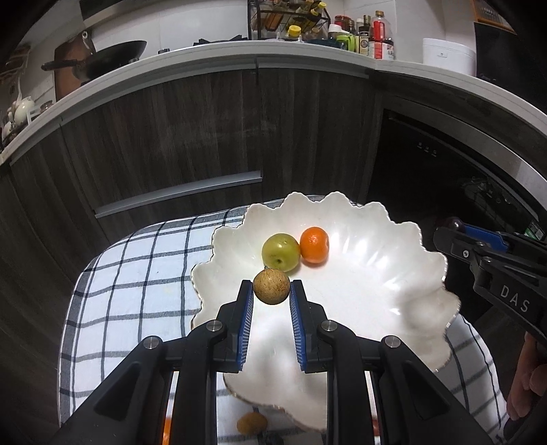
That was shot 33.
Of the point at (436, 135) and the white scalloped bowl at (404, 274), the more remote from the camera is the point at (436, 135).
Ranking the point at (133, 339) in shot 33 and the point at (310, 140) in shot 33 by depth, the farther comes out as the point at (310, 140) in shot 33.
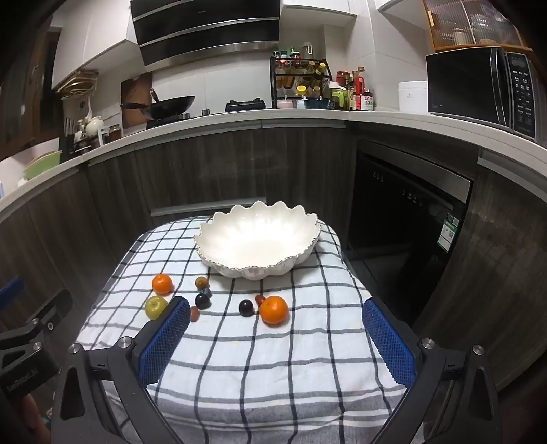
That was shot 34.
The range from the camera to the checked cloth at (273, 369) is 24.4cm.
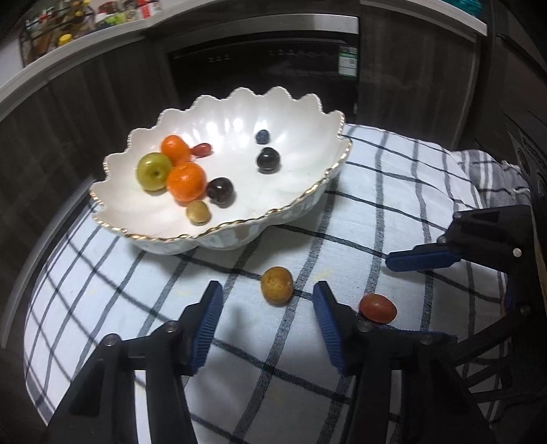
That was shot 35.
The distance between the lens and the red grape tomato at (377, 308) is 12.8cm.
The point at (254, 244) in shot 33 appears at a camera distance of 27.1cm.
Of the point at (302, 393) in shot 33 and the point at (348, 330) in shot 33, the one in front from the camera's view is the point at (348, 330) in shot 33.
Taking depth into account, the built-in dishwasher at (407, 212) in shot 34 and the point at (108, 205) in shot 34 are 130.9cm apart.
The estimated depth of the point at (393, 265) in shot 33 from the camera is 24.4cm.
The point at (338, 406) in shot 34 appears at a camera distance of 19.1cm.
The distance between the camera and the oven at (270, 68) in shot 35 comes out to 48.7cm.
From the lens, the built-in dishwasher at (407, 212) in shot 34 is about 52.3cm away.
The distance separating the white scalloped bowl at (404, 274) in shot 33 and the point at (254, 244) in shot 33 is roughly 20.2cm.
